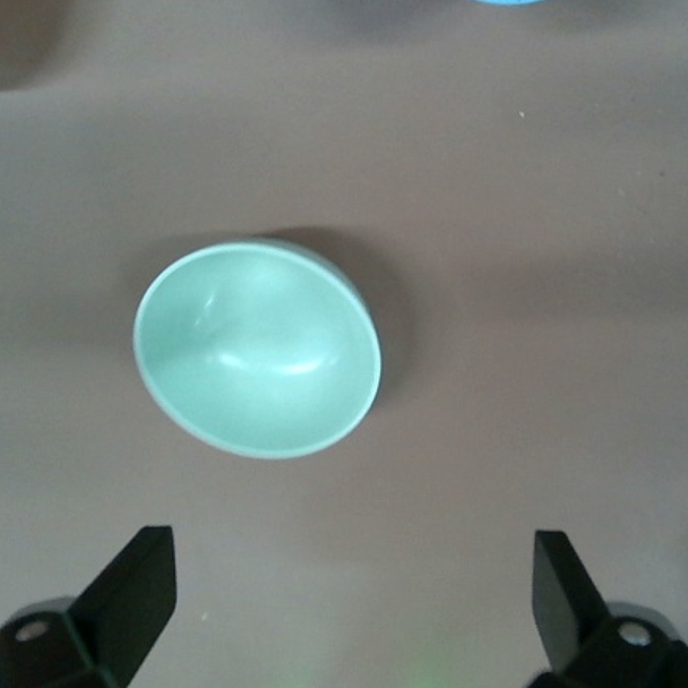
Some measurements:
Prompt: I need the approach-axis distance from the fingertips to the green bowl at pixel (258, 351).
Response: 22.3cm.

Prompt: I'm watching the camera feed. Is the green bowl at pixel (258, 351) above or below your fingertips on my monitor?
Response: Above.

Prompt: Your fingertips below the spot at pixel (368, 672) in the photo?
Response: No.

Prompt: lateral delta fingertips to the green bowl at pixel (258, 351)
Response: Left 7.6cm.

